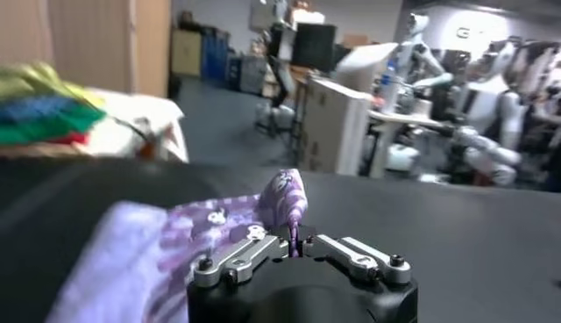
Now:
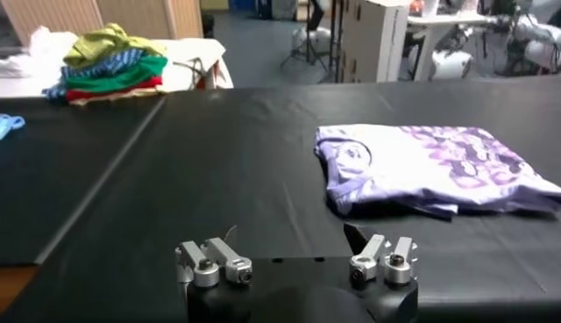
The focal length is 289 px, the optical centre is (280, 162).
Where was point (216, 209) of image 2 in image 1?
out of view
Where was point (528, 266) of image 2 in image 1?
out of view
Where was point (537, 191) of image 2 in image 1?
out of view
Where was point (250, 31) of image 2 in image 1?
[216, 99]
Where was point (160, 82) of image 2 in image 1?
[82, 140]
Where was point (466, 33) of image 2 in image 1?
[416, 132]
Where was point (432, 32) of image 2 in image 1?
[388, 127]
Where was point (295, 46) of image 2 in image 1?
[258, 119]
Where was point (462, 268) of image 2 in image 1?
out of view
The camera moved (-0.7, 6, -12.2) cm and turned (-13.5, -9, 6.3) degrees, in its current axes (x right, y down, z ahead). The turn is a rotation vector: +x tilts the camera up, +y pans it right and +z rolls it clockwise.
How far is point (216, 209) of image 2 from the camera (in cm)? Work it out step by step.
In image 1: out of view, so can't triangulate
Depth ≈ 38.6 cm
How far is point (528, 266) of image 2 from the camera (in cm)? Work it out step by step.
In image 1: out of view, so can't triangulate
Depth ≈ 29.4 cm
